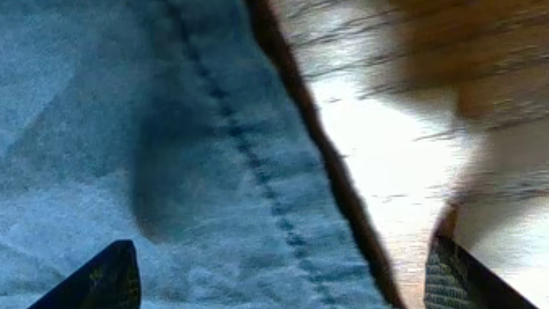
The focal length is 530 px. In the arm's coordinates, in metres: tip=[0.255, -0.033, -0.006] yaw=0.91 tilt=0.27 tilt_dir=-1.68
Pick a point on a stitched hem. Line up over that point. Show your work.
Stitched hem: pixel (256, 169)
Going straight down, the gripper lands at: (292, 237)
Offset right in the picture ≈ -0.007 m
Offset up in the picture ≈ 0.016 m
Picture right, in the arm's axes = (cos(yaw), sin(yaw)) = (cos(0.91), sin(0.91)) = (0.614, 0.790)
Picture up, in the arm's axes = (-sin(yaw), cos(yaw)) = (-0.790, 0.614)
Move = offset right * picture right + offset up * picture up = -0.007 * (0.614, 0.790) + 0.016 * (-0.790, 0.614) = (-0.017, 0.004) m
New position = tip + move = (0.255, -0.033) + (-0.017, 0.004) = (0.238, -0.029) m
Length of the move = sqrt((-0.017)^2 + 0.004^2) = 0.017 m
Lined up before the move (within 0.02 m)? 0.017 < 0.02, so yes
